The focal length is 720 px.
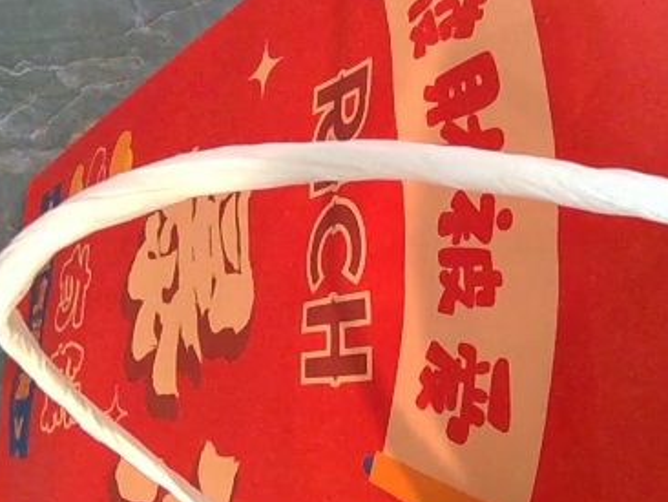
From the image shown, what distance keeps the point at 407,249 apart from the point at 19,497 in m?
0.197

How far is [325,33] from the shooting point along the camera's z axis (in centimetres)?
14.4

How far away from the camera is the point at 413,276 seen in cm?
11.3

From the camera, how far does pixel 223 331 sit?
0.510 ft

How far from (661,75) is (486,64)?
0.028m

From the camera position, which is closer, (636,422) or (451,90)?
(636,422)

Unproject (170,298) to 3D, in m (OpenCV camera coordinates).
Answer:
(-0.040, 0.012, 0.179)

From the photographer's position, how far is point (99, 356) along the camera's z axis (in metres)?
0.208

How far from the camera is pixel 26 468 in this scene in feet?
0.804

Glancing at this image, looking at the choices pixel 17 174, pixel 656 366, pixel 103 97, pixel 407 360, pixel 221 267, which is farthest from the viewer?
pixel 103 97

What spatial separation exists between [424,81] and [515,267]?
3.7cm

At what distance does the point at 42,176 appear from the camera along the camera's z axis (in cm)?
29.0

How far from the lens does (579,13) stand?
96 millimetres

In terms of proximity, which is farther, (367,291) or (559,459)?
(367,291)

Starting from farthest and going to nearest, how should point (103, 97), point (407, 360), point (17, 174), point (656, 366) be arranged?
point (103, 97) > point (17, 174) > point (407, 360) > point (656, 366)

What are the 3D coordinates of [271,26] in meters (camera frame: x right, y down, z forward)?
(-0.014, -0.049, 0.162)

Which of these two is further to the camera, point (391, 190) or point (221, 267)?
point (221, 267)

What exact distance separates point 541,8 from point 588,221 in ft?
0.107

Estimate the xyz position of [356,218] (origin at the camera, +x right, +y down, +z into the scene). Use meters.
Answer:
(0.004, -0.006, 0.125)

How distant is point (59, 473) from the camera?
221 millimetres

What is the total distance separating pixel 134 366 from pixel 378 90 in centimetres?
10.4

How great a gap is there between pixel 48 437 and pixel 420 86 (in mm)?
179

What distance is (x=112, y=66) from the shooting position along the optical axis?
1.113ft
